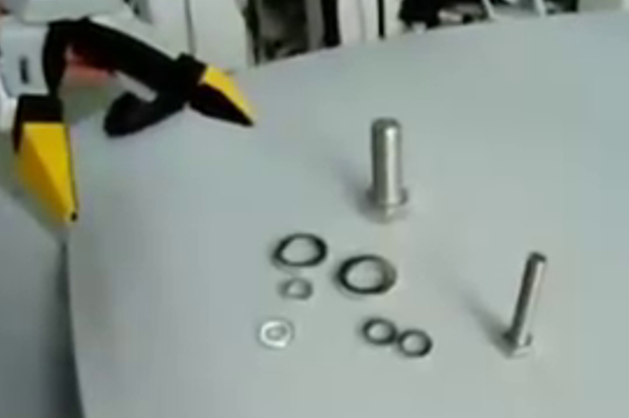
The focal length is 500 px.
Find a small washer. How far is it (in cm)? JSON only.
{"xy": [365, 276], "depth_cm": 29.4}
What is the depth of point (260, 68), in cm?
60.1
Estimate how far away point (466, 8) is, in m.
2.08
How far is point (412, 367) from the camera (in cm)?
24.1
